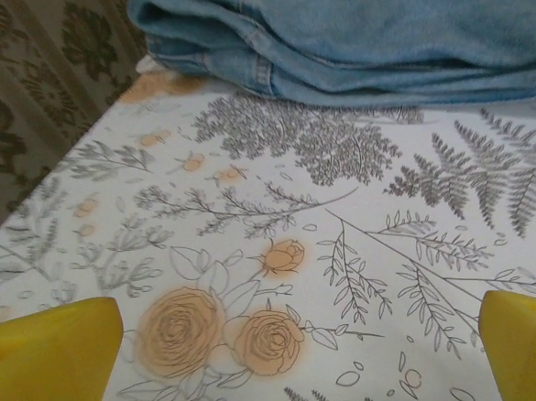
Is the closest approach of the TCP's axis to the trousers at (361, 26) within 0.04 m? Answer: nope
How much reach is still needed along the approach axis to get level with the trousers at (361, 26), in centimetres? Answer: 18.7 cm
